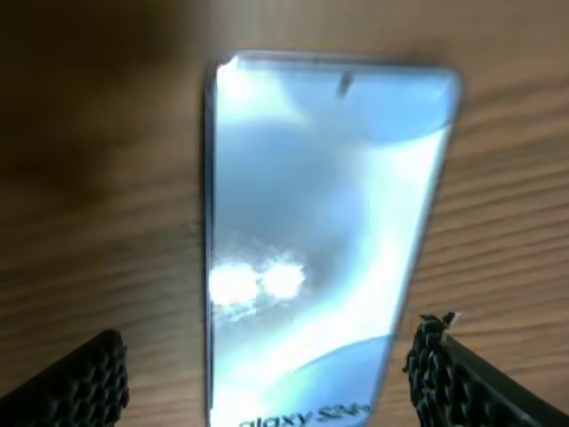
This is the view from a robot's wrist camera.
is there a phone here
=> yes
